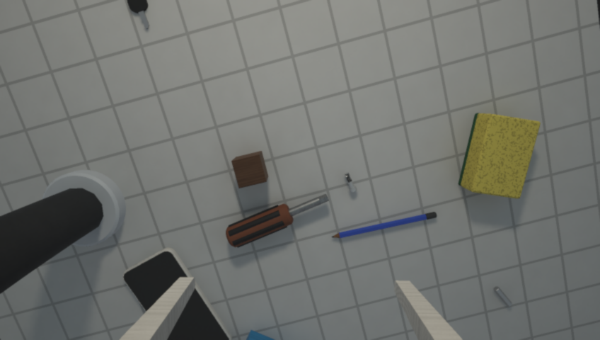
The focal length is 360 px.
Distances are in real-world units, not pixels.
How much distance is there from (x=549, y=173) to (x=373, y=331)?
29.8 cm

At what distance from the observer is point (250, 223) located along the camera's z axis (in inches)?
16.53

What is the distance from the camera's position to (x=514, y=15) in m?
0.406

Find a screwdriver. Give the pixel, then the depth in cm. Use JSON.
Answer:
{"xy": [267, 222], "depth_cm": 41.8}

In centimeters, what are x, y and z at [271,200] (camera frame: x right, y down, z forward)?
(-3.5, 3.7, 44.1)

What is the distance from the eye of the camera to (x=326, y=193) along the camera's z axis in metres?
0.441

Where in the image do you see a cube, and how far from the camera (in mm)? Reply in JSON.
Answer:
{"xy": [250, 169], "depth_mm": 401}

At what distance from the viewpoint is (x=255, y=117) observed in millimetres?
422

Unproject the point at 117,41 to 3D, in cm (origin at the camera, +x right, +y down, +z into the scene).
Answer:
(-20.5, -14.4, 40.4)

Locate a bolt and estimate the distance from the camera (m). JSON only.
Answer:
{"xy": [350, 183], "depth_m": 0.431}

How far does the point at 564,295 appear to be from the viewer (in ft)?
1.548

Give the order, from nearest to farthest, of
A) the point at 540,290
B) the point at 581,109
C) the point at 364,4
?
the point at 364,4
the point at 581,109
the point at 540,290

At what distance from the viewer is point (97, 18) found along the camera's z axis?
399mm

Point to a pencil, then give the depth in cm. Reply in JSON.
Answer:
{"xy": [385, 225], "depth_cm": 44.2}

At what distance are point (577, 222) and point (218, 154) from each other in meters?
0.456

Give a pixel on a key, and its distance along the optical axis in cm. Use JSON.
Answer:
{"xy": [139, 9], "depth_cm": 39.4}

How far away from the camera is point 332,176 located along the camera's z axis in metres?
0.437

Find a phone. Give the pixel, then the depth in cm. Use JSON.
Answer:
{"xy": [158, 280], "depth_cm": 44.9}

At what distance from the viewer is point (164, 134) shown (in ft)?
1.392

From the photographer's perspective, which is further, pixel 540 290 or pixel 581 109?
pixel 540 290

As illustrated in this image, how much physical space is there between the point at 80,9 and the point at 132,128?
0.455ft

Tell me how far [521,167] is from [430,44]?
17.1 cm

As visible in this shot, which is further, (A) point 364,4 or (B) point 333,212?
(B) point 333,212
